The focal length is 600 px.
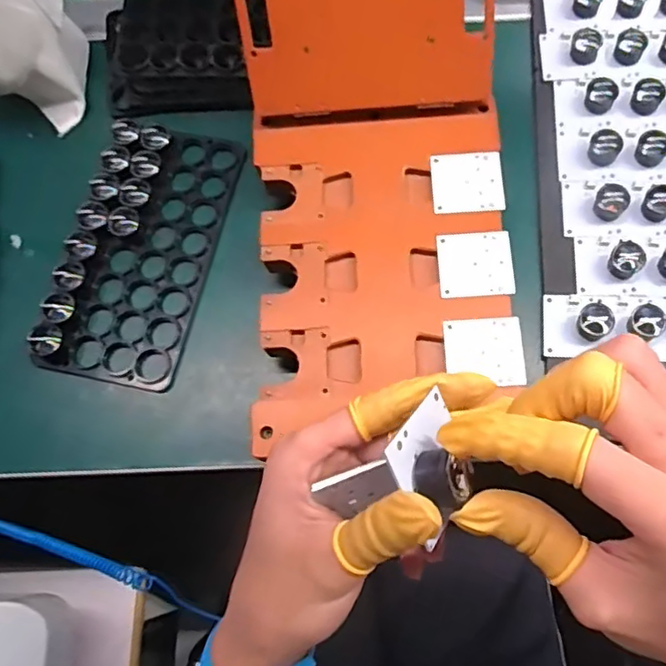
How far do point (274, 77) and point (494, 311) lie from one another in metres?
0.212

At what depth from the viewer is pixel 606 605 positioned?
188mm

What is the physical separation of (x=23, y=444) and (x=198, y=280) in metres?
0.158

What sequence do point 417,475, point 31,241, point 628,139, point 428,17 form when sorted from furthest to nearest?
point 31,241 → point 628,139 → point 428,17 → point 417,475

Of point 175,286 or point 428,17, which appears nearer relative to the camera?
point 428,17

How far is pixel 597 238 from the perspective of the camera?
0.408 m

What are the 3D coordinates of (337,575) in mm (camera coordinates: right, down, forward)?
(3, 91, 218)

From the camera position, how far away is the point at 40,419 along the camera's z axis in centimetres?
42.4

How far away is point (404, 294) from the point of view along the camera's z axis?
38.5cm

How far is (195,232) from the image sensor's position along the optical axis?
45.5 cm

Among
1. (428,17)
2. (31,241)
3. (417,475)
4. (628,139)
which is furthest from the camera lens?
(31,241)

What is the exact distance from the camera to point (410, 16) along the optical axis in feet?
1.249

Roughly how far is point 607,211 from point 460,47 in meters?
0.150

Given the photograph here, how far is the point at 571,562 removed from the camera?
0.195 meters

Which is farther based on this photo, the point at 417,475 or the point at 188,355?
the point at 188,355

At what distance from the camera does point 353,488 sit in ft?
0.787

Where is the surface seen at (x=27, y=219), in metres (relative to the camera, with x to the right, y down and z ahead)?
(-0.223, -0.082, 0.477)

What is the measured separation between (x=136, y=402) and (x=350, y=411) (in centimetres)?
22.4

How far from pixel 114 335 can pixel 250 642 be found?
0.253 m

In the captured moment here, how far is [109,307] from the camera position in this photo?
0.439 meters

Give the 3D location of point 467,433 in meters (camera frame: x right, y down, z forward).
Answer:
(0.047, 0.035, 0.198)

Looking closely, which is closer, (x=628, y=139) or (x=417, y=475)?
(x=417, y=475)

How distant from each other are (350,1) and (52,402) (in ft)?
1.071
